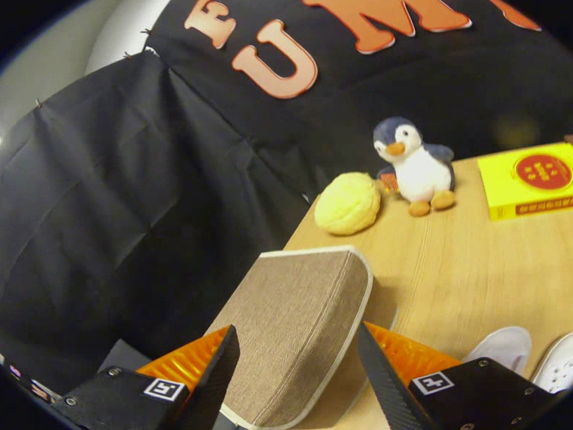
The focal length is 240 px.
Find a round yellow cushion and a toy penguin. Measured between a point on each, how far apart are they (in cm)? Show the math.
Round yellow cushion: pixel (350, 199), depth ≈ 50.9 cm
Toy penguin: pixel (422, 170), depth ≈ 41.8 cm
Difference across the image ≈ 14.6 cm
Depth difference = 50.9 - 41.8 = 9.1 cm
Total distance = sqrt(difference across the image^2 + depth difference^2) = sqrt(14.6^2 + 9.1^2) = 17.2 cm
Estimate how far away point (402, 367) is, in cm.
8.4
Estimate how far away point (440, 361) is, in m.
0.082
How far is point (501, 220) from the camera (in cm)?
30.6
